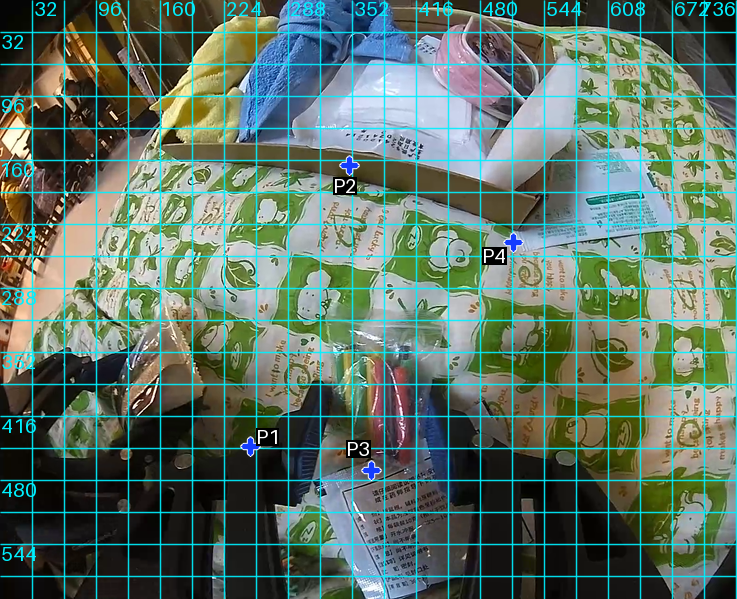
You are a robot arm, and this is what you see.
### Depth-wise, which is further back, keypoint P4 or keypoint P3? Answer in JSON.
{"answer": "keypoint P4"}

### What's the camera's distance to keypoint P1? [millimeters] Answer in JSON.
{"answer_mm": 73}

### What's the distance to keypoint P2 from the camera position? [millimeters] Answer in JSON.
{"answer_mm": 134}

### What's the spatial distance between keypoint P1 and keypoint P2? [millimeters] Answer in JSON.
{"answer_mm": 135}

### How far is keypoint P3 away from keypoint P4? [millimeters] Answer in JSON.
{"answer_mm": 130}

